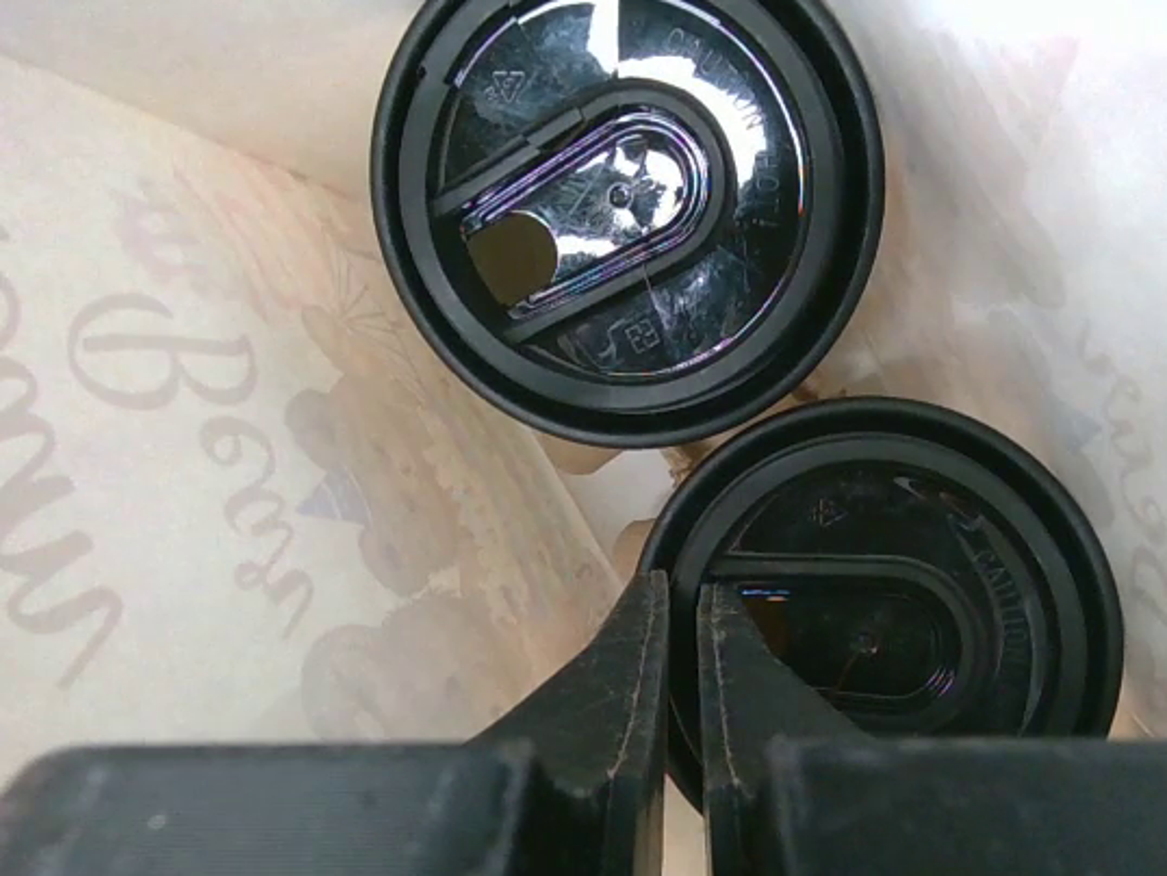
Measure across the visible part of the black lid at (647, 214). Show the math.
Physical size: about 8.2 cm
Edge pixels: (376, 214), (881, 214)
Apparent size = 881 - 376 = 505 px
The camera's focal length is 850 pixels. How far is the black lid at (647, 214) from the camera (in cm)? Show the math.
Distance = focal length * physical size / apparent size = 850 * 8.2 / 505 = 13.8 cm
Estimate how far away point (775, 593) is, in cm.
14.9
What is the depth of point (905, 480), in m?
0.15
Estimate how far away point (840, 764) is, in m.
0.04
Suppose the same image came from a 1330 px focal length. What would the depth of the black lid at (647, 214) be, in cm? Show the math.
Distance = focal length * physical size / apparent size = 1330 * 8.2 / 505 = 21.6 cm
